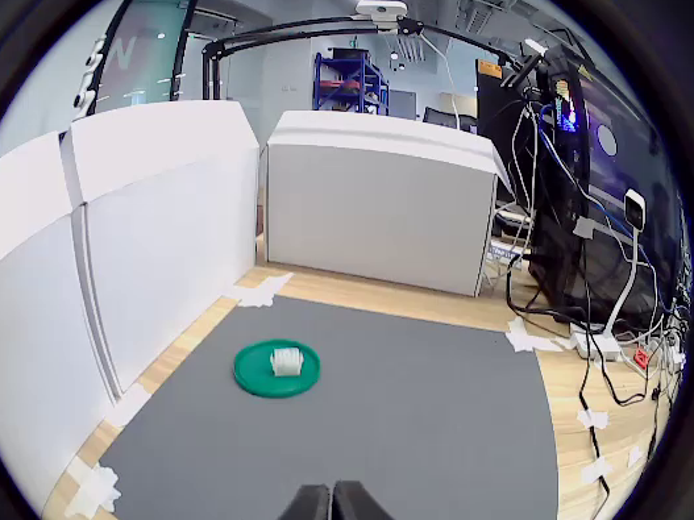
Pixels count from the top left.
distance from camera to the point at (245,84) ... 3.81 meters
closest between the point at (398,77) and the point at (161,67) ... The point at (161,67)
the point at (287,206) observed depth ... 0.56 meters
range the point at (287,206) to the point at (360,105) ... 4.07 meters
